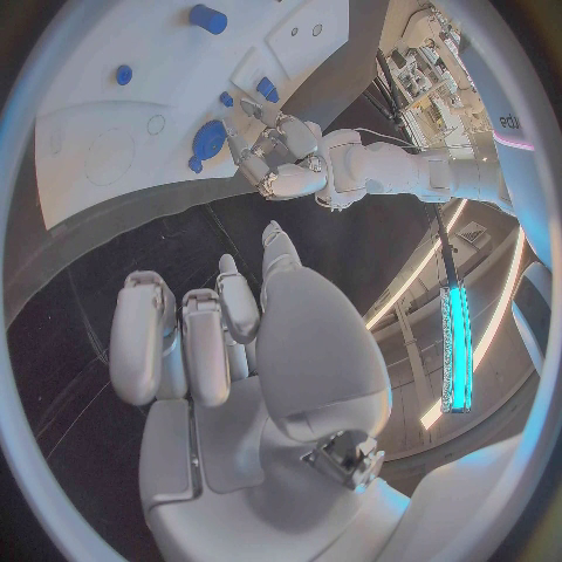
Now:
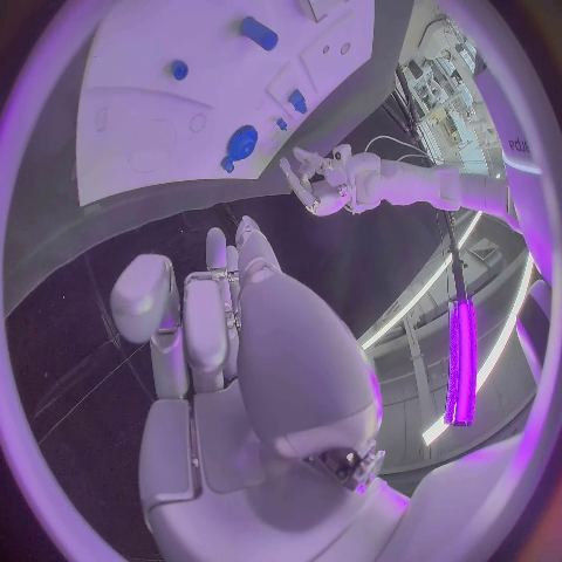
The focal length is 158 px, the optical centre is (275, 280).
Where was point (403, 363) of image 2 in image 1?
[397, 349]
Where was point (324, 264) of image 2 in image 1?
[311, 258]
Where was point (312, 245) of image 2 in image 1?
[297, 240]
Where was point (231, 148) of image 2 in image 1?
[196, 146]
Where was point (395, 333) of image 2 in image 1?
[387, 320]
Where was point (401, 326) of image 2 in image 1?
[392, 312]
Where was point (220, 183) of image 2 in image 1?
[191, 185]
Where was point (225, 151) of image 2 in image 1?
[191, 151]
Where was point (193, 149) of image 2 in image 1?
[155, 153]
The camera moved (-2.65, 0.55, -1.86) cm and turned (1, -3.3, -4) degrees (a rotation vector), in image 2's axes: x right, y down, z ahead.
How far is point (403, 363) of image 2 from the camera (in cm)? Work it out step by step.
Match in image 1: (397, 349)
Lens distortion: too large to triangulate
Depth by eye ~ 190.4 cm
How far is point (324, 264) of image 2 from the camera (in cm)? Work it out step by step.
Match in image 1: (311, 258)
Lens distortion: small
With the camera's turn undone = (311, 258) rotated by (-1, 3.3, 4) degrees = (322, 263)
Disparity in x = 322 - 324 = -2 px, too small to triangulate
Depth by eye ~ 93.8 cm
